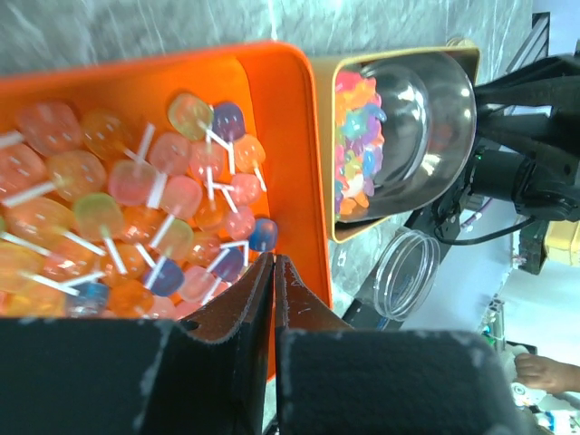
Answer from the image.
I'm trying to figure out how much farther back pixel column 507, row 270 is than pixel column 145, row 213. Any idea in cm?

The gap is 65.7 cm.

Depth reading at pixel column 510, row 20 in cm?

45.8 cm from the camera.

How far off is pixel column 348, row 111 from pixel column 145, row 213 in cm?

Roughly 14.4 cm.

